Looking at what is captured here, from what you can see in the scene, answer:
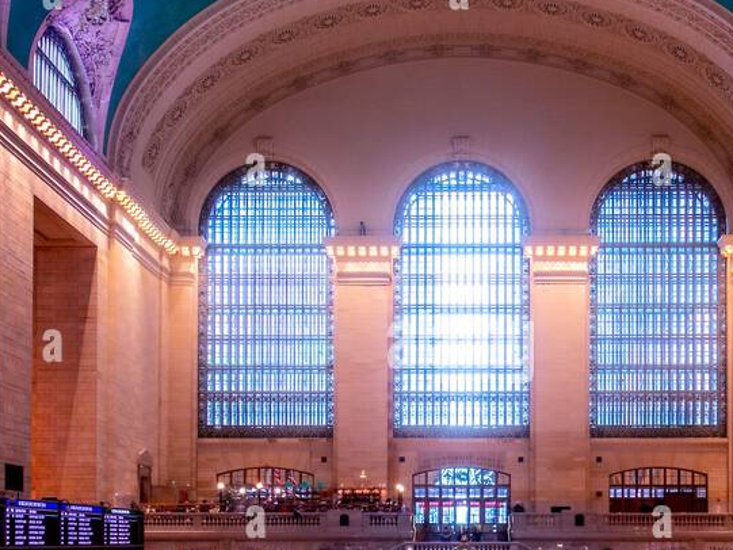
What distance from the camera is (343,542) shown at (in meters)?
37.1

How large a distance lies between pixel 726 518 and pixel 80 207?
20618 millimetres

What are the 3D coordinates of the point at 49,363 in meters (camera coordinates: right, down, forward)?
(-8.87, 2.54, 37.03)

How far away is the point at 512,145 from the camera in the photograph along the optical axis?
48.1 meters

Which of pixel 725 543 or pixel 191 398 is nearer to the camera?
pixel 725 543

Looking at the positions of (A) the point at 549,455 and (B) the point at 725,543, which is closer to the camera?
(B) the point at 725,543

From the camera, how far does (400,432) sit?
47467 millimetres

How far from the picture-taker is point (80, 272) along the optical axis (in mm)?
37581

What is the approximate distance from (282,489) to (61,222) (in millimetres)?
15974

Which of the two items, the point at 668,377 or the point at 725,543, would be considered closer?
the point at 725,543

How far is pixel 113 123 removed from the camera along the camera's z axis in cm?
3896

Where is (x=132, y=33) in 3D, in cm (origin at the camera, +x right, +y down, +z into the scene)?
(-651, -669, 3776)

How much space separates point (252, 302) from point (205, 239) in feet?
9.52

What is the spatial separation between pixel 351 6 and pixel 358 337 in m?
11.6

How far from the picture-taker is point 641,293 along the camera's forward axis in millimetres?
47822

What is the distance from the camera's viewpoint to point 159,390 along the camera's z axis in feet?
152

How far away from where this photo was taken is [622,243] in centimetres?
4798

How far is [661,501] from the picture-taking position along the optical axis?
45.9 meters

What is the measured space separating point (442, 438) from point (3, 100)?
2245 centimetres

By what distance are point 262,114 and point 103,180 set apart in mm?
11588

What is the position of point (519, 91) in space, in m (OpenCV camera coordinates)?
(5.62, -6.63, 47.80)
